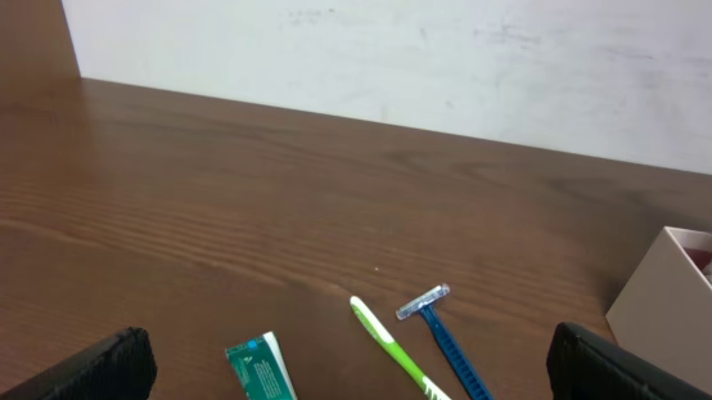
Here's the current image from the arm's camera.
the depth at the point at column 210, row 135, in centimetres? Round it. 53 cm.
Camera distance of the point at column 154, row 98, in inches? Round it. Looks like 24 in.
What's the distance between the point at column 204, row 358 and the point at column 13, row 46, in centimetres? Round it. Approximately 55 cm.
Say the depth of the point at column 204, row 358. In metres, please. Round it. The depth is 0.27 m.
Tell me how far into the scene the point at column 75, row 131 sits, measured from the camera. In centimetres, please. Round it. About 51 cm.
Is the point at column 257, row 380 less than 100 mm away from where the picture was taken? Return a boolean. False
